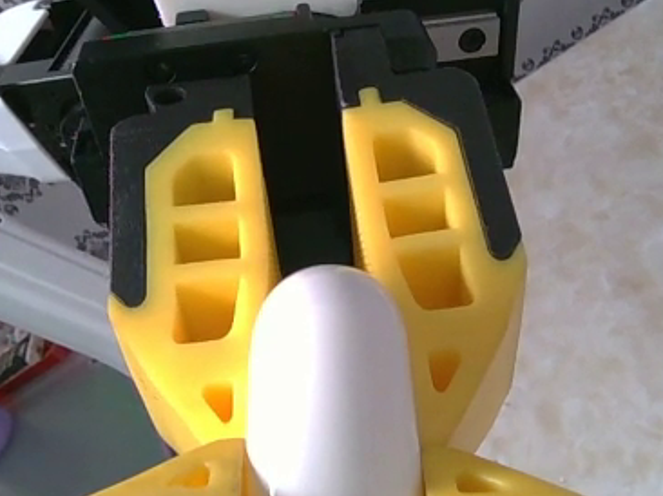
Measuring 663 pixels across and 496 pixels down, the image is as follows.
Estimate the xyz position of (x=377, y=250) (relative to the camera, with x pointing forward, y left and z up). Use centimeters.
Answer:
(11.4, -0.7, 0.0)

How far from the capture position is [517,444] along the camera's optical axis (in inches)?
18.84

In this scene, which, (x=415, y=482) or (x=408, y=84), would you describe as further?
(x=408, y=84)

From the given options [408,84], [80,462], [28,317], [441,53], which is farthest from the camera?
[80,462]

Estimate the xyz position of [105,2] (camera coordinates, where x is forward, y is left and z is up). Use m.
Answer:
(0.205, 0.066, 0.072)

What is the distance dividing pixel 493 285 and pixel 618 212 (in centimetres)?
47.3

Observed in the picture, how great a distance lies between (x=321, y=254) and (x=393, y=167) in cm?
4.8

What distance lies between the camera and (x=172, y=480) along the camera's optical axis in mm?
82

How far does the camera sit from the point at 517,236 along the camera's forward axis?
11.3 cm

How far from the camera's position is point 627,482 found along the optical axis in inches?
16.75

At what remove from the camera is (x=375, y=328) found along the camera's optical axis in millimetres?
89

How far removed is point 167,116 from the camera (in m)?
0.13

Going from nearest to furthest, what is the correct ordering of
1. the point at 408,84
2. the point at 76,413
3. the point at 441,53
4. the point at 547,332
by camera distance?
1. the point at 408,84
2. the point at 441,53
3. the point at 547,332
4. the point at 76,413

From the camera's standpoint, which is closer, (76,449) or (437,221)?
(437,221)

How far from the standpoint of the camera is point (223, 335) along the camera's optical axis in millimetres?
118

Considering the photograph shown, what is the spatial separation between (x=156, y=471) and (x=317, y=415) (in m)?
0.02

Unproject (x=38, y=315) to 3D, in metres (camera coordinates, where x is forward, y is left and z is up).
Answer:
(0.427, 0.174, -0.040)

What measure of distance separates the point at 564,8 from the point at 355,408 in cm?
73.9

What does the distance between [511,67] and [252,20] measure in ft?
0.20

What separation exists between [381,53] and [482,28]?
33 millimetres

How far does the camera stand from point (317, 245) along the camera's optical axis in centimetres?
16.9

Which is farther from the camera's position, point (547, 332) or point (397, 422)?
point (547, 332)

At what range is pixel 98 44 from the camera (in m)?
0.14
